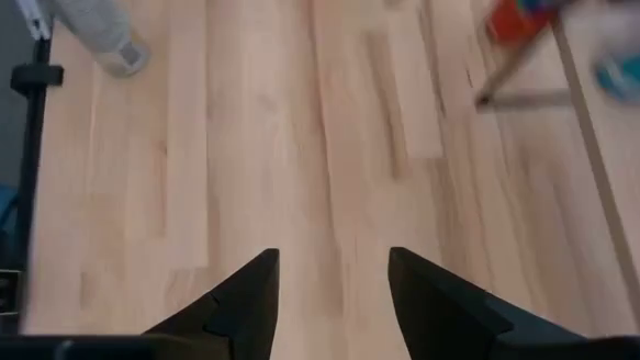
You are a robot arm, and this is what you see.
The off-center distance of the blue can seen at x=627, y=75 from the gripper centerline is 21.6 cm right.
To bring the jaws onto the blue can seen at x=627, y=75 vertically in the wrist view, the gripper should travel 5.1 cm up.
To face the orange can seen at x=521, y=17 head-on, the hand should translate 23.2 cm right and 10.9 cm up.
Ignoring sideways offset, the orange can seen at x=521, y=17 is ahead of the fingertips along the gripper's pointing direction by 34.4 cm.
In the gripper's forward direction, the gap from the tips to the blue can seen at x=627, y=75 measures 16.6 cm.
